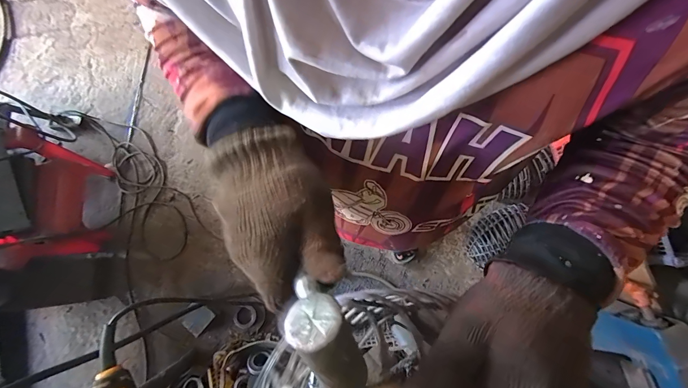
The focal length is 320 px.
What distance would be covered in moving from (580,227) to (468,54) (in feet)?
0.491

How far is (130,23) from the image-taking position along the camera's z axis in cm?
149.5

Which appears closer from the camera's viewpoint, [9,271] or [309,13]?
[309,13]

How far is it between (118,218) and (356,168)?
1.367 meters

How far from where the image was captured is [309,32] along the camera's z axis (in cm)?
18.3

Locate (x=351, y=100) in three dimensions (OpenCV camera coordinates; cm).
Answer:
(0.5, -6.3, 21.8)

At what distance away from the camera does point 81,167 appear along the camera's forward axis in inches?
47.90

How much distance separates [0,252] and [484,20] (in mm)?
1440

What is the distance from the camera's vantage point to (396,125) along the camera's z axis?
207 millimetres

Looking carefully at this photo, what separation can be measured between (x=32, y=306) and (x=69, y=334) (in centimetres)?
23.4

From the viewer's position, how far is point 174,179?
1354 millimetres

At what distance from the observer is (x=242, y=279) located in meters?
1.317

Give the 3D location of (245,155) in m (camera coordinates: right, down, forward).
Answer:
(-0.073, -0.028, 0.239)

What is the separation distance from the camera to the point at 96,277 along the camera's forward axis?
1223mm

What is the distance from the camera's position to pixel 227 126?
0.822 feet

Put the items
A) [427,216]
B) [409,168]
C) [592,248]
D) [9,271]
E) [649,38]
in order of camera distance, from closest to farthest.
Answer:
1. [649,38]
2. [592,248]
3. [409,168]
4. [427,216]
5. [9,271]

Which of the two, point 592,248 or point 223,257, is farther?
point 223,257

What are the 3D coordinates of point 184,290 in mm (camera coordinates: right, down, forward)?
(-613, 370, 1242)

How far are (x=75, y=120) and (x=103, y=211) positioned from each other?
40.6cm

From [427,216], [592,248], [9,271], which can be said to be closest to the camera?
[592,248]

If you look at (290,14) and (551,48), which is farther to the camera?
(290,14)

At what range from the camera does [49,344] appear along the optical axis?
121.0 cm

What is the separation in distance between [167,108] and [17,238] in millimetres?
700
